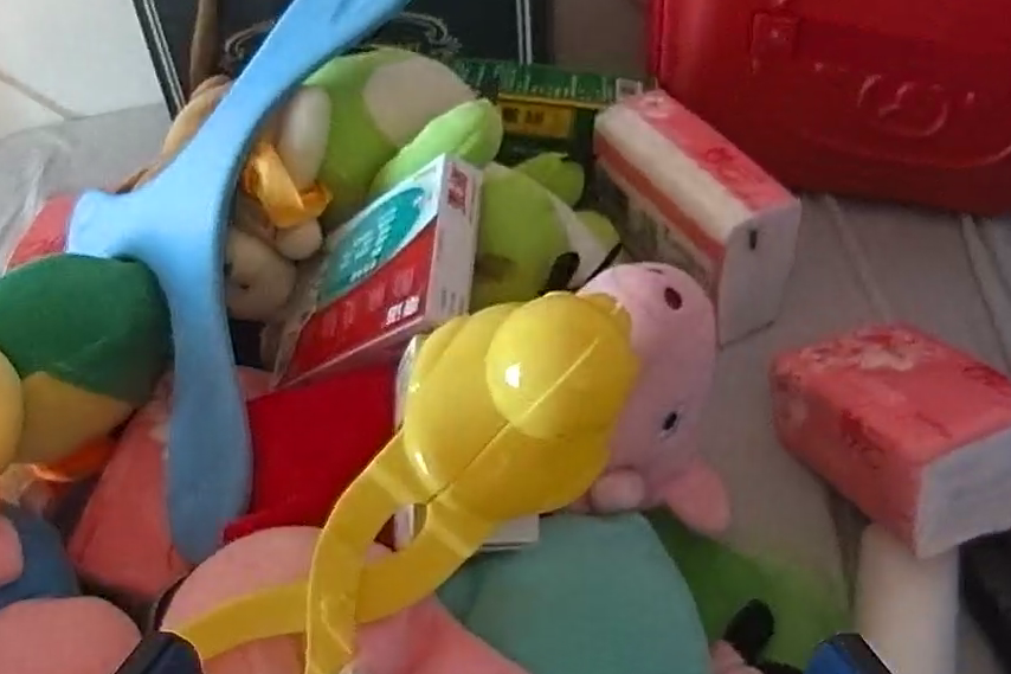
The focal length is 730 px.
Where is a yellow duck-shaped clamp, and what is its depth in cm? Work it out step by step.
Pixel: (515, 393)
Edges: (305, 650), (605, 297)
Span in the image = √((605 - 305)² + (650 - 297)²) = 463 px
Physical span ≈ 10.7 cm
Depth = focal length · physical span / span in the image = 730 · 10.7 / 463 = 16.9 cm
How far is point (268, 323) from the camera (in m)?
0.313
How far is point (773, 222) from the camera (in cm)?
31.2
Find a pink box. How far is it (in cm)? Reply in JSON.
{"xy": [942, 447], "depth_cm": 22.2}
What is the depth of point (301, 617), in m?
0.166
